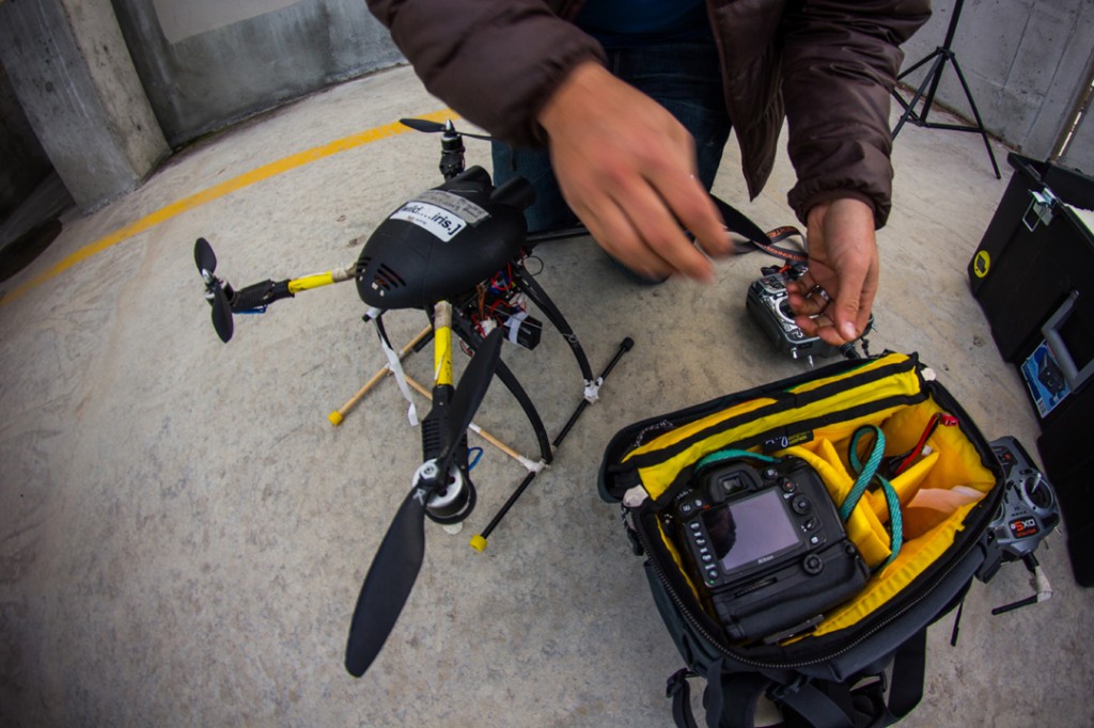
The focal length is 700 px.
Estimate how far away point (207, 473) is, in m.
0.836
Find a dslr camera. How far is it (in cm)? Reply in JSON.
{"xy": [765, 547], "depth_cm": 57.0}
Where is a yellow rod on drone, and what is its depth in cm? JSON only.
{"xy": [442, 344], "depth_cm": 59.5}
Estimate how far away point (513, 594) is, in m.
0.716
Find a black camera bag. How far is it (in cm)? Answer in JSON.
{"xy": [861, 639], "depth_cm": 53.6}
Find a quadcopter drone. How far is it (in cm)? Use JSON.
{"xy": [456, 299], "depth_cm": 65.0}
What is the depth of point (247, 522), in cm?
79.0
